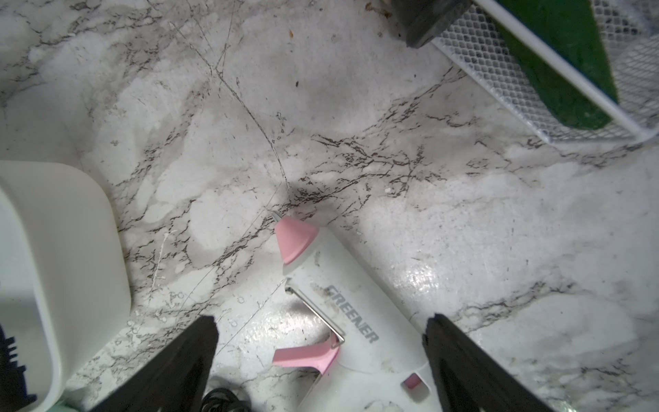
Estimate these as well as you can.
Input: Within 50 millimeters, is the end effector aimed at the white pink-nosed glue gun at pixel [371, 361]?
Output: No.
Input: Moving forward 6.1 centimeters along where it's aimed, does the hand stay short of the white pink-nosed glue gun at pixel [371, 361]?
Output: No.
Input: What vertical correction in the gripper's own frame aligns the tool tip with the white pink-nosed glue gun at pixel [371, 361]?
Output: 62 millimeters down.
